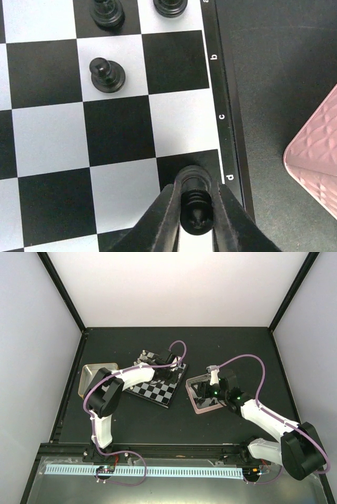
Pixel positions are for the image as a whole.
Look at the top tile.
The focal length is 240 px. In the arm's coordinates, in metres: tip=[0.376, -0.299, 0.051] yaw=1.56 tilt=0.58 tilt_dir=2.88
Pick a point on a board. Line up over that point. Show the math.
Board: pixel (115, 132)
Going straight down, the gripper lands at: (196, 196)
Offset right in the image ≈ -0.036 m
Offset up in the image ≈ 0.026 m
Image right, in the arm's axes = (cos(yaw), sin(yaw)) = (cos(1.56), sin(1.56)) = (0.011, 1.000)
Image up, in the arm's axes = (-sin(yaw), cos(yaw)) = (-1.000, 0.011)
Move = offset right · image right + offset up · image up = -0.036 · (0.011, 1.000) + 0.026 · (-1.000, 0.011) = (-0.026, -0.036) m
Goal = tip + move = (0.376, -0.299) + (-0.026, -0.036) = (0.350, -0.335) m
Distance to move = √((-0.026)² + (-0.036)²) = 0.044 m
Lined up before moving (within 0.02 m)? 0.044 ≥ 0.02, so no
